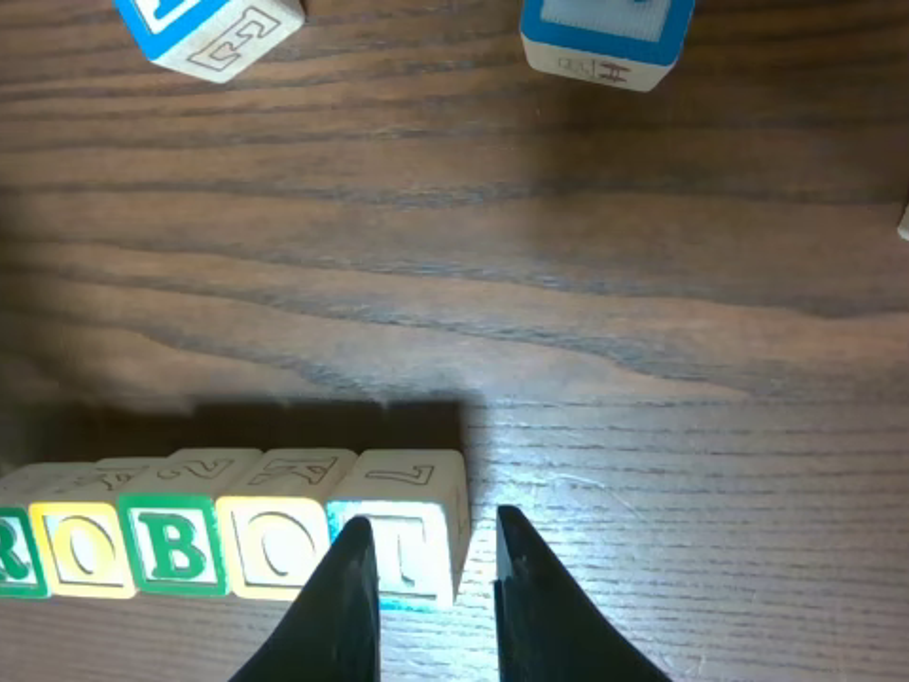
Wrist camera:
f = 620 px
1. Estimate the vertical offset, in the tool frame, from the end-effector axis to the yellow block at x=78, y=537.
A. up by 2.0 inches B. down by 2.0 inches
B
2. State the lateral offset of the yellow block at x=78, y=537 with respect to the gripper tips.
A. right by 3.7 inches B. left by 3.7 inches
B
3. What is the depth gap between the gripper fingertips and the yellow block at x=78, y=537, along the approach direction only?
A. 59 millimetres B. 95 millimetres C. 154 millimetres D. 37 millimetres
A
